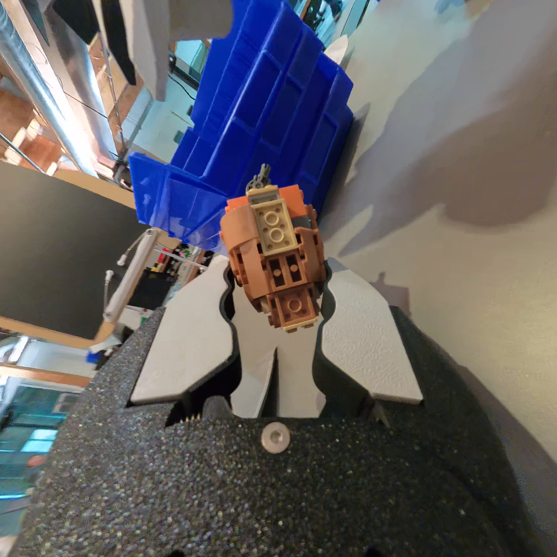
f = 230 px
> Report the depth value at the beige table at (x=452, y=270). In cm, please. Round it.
About 13 cm
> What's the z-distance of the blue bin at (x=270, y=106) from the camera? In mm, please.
About 215 mm
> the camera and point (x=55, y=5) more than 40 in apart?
No
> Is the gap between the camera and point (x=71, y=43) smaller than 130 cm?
No
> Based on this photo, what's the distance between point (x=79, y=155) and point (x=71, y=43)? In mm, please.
About 1817 mm
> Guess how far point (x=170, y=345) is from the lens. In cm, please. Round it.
About 8 cm
